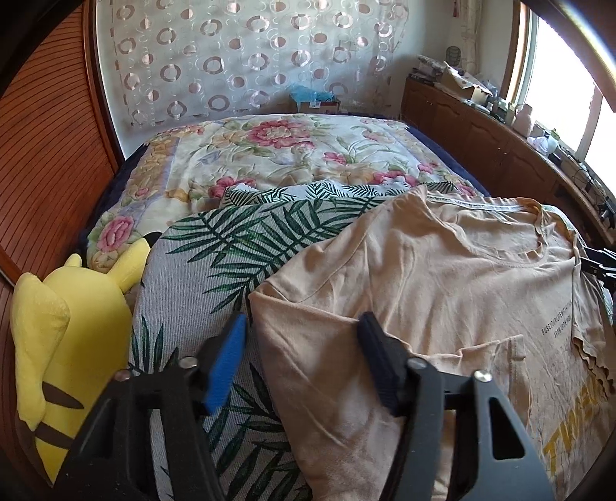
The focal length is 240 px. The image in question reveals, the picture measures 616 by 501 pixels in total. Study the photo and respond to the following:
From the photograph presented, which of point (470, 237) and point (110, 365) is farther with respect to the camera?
point (110, 365)

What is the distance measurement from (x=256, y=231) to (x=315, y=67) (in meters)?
1.783

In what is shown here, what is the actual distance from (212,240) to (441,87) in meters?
1.928

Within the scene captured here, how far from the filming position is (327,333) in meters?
0.108

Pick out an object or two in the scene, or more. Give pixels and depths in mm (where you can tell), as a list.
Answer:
- yellow plush toy [62, 347]
- leaf-print blanket [216, 270]: 143 mm
- floral quilt [285, 154]: 740 mm
- t-shirt [443, 293]: 130 mm

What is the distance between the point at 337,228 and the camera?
0.556 ft

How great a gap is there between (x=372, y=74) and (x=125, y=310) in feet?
6.675

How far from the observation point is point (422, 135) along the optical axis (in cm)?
104.1

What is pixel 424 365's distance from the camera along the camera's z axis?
0.070 m

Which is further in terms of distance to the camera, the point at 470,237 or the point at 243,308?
the point at 470,237

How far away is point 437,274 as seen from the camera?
13.8 cm

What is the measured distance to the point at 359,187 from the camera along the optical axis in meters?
0.626

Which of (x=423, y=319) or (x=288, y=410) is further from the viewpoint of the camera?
(x=423, y=319)

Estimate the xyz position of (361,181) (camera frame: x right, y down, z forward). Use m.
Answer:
(0.175, -0.228, 0.663)

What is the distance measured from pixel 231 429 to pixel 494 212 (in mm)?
289

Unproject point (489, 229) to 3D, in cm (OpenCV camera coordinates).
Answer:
(17.7, -2.7, 17.3)

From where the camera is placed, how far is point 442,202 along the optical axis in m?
0.188

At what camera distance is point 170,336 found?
114 mm
